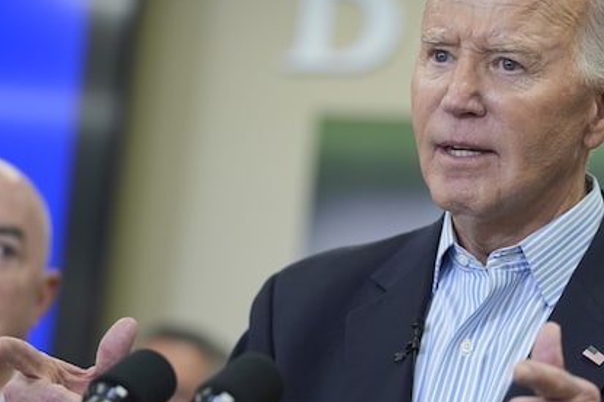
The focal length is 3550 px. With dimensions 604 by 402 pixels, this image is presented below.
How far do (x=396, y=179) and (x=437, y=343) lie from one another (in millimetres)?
5884

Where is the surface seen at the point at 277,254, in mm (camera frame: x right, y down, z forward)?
(-77, 165, 11017)

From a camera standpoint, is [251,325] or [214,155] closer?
[251,325]

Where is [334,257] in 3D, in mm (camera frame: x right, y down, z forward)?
(48, 84, 5296)

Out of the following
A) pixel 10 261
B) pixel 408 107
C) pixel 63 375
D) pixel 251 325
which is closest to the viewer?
pixel 63 375

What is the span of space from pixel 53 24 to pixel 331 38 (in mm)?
914

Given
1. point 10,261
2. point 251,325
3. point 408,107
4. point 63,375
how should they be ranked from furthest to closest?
point 408,107 → point 10,261 → point 251,325 → point 63,375

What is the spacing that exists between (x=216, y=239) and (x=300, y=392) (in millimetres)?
6219

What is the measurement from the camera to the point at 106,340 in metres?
4.16

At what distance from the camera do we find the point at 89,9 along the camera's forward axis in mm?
11166

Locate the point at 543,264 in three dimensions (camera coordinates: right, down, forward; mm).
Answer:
(327, 86, 4804)

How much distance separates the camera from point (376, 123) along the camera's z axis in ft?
35.4

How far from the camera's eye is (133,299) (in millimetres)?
11192

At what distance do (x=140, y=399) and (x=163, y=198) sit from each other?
756cm

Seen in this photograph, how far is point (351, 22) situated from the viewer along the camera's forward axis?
11.0 m

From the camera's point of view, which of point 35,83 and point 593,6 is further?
point 35,83

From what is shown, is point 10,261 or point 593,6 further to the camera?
point 10,261

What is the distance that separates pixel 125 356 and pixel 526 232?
3.49 feet

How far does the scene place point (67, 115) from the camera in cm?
1112

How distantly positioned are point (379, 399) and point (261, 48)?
6.52 m

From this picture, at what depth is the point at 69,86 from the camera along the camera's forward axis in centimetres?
1116

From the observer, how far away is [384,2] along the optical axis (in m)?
10.9

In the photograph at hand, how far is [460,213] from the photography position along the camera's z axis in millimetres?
4760
